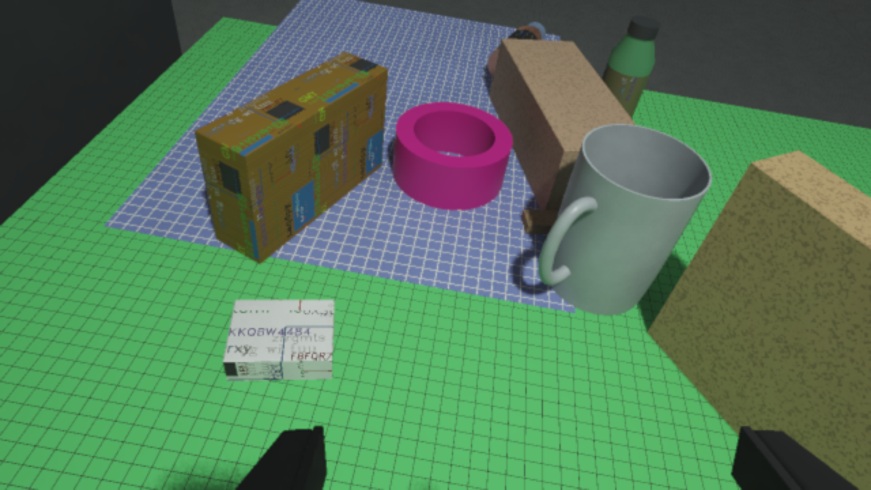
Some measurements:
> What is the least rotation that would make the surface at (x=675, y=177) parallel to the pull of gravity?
0 degrees.
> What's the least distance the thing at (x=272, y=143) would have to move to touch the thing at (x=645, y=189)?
18 cm.
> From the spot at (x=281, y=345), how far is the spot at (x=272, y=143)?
14 cm.
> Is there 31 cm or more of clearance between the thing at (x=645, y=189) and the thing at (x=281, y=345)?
No.
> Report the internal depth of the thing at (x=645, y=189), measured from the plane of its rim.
12 cm.
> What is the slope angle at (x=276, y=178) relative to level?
90 degrees.
